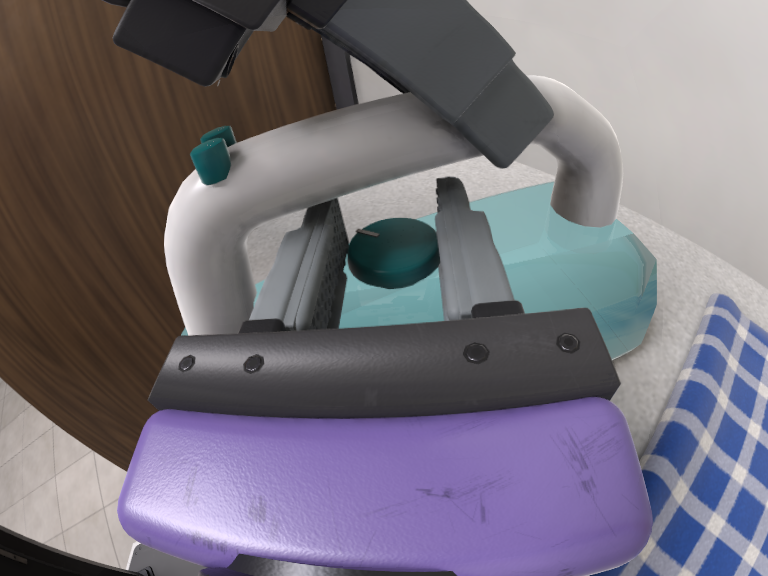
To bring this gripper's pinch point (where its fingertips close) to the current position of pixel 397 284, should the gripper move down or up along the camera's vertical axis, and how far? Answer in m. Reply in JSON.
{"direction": "down", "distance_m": 0.031}

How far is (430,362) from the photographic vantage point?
6.2cm

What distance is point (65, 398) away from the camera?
60.6 cm

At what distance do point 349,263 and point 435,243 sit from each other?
3.7 cm

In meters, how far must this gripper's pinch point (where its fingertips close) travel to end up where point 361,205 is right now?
0.197

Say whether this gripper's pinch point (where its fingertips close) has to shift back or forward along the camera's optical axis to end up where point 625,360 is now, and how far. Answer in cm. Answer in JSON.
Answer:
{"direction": "forward", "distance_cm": 2.6}

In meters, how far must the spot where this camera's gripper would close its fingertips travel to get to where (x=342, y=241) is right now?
0.024

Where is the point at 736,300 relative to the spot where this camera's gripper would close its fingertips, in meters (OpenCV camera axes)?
(0.278, 0.043, 0.034)

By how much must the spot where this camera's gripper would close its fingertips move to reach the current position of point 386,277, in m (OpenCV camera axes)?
(-0.002, 0.029, -0.013)

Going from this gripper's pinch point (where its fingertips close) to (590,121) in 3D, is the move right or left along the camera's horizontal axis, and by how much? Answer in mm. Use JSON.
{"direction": "right", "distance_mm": 80}

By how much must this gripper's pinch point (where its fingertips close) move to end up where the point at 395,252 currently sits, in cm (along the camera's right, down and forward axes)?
(0.2, 1.8, -0.6)

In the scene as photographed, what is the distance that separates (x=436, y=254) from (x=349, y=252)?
36 mm

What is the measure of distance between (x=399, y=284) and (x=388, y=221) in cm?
3.7

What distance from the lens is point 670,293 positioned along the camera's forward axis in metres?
0.204

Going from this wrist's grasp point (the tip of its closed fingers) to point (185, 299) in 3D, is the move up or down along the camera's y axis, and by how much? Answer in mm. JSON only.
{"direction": "down", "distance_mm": 37}

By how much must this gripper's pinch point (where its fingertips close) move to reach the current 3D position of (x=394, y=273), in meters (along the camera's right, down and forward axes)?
(0.001, 0.027, -0.014)

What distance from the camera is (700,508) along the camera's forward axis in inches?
3.95

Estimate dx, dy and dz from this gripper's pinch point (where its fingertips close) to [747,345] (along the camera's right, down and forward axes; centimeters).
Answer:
(24.8, 7.2, 0.1)

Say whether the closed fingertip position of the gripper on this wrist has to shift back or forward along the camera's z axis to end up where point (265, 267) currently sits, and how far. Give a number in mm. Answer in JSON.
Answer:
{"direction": "forward", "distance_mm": 140}

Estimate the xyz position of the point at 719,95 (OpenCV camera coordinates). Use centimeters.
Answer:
(31.5, -18.1, 19.1)
